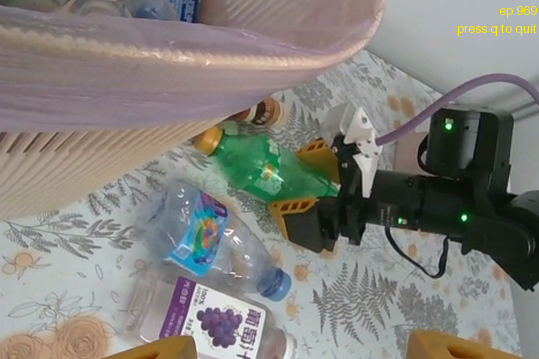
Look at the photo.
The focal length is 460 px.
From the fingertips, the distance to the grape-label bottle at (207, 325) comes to 30.4 centimeters.
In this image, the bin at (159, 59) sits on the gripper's left.
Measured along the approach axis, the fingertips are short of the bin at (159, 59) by 4.0 centimeters.
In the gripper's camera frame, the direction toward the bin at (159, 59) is up.
